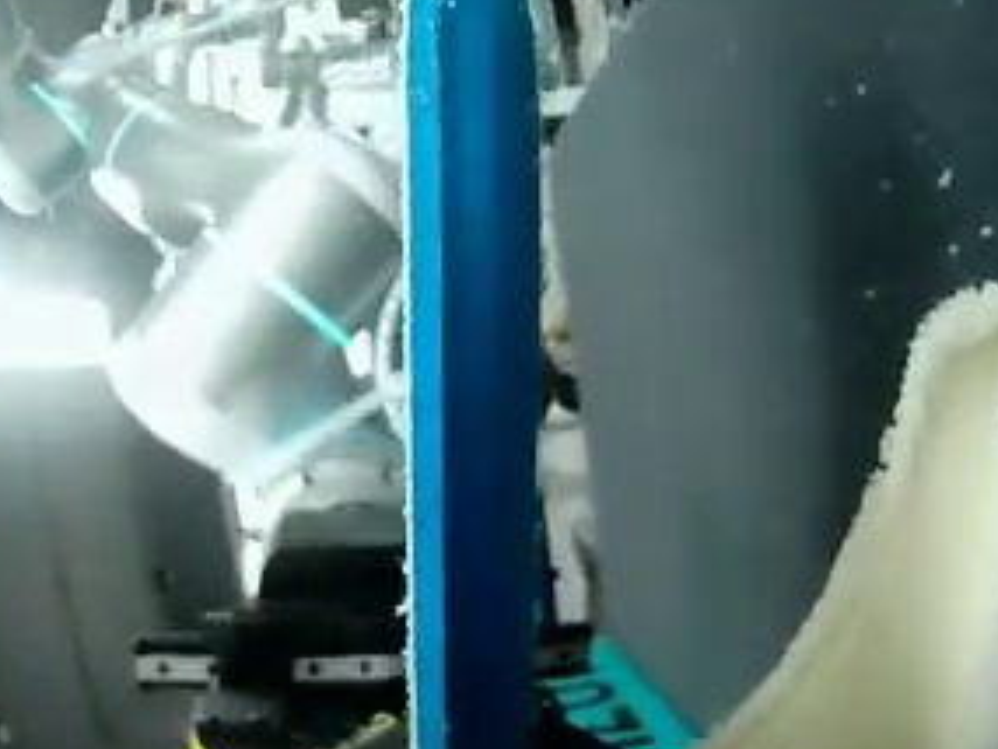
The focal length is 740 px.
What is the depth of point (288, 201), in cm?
33.2
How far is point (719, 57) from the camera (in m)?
0.268
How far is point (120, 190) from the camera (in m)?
0.432
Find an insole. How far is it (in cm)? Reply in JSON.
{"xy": [463, 393], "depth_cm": 6.8}
